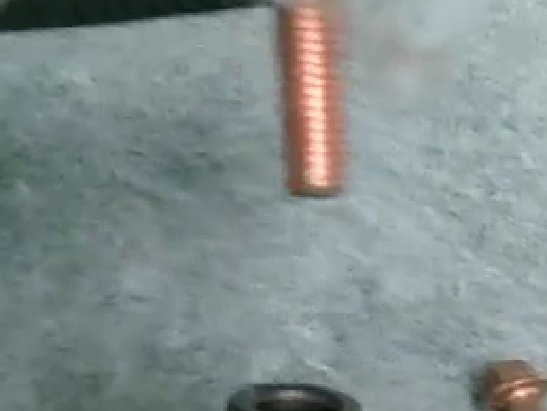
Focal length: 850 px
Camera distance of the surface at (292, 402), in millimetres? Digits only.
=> 124
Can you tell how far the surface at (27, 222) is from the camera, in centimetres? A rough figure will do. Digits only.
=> 25
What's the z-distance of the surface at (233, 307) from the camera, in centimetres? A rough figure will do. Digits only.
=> 24
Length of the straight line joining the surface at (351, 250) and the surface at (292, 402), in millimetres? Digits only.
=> 142
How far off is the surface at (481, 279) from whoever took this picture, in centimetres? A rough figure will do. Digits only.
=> 26
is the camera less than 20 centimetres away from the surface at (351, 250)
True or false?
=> False
